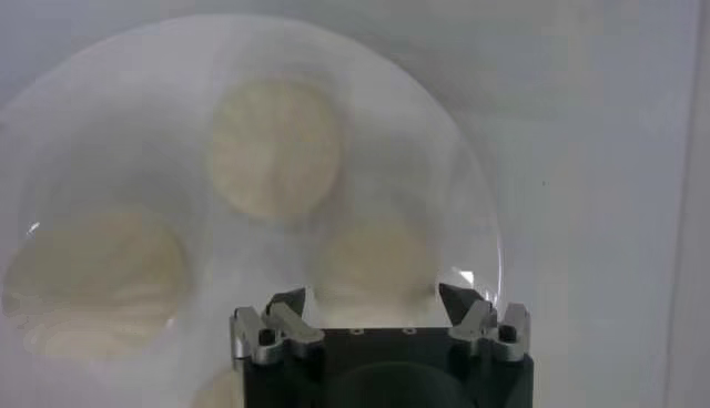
depth to pixel column 617, row 258 (m)	0.306
depth to pixel column 229, row 373 (m)	0.226
depth to pixel column 89, row 233 (m)	0.201
depth to pixel column 671, row 365 (m)	0.327
